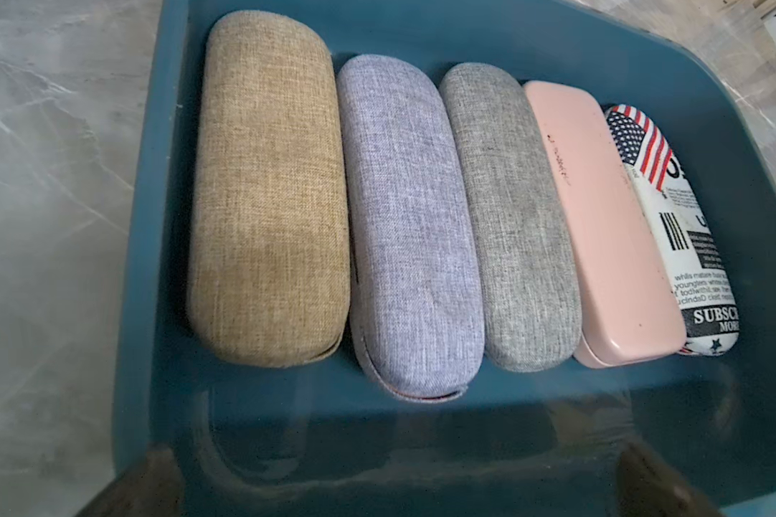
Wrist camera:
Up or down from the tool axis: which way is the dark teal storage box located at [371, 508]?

Down.

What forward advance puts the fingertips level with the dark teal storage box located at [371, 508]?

0.052 m.

